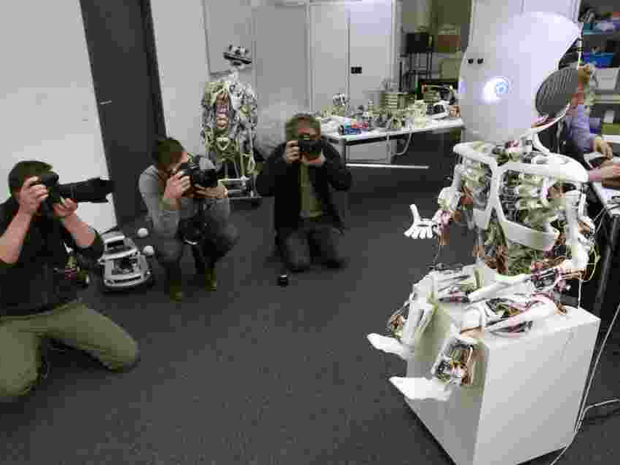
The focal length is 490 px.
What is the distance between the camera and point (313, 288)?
112 inches

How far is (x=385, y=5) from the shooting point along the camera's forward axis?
5.10 m

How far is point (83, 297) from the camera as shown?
283 centimetres

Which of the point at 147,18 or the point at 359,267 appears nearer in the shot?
the point at 359,267

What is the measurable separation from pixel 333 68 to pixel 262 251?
112 inches

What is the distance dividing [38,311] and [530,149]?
2027 mm

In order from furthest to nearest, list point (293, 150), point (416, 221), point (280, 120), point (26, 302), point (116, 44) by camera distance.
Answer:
point (280, 120)
point (116, 44)
point (293, 150)
point (26, 302)
point (416, 221)

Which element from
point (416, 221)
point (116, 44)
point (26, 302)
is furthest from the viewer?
point (116, 44)

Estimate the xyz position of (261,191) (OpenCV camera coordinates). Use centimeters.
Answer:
(-30, -25, 297)

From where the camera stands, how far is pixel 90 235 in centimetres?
211

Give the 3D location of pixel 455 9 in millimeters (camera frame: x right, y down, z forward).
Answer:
(2074, -3176, 6871)

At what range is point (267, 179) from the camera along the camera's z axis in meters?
2.92

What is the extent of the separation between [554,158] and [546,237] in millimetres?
245

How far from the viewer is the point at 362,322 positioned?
8.13 ft

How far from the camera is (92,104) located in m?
3.47

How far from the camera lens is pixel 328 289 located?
2.82 m

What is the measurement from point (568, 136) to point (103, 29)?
3233mm

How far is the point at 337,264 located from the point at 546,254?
171 centimetres

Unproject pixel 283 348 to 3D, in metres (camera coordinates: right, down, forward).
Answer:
(-0.12, 0.55, 2.29)

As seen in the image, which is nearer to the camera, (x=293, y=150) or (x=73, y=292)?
(x=73, y=292)

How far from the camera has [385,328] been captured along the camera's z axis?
95.0 inches

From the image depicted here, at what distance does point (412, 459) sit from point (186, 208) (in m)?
1.81

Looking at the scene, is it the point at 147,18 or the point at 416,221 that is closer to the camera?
the point at 416,221
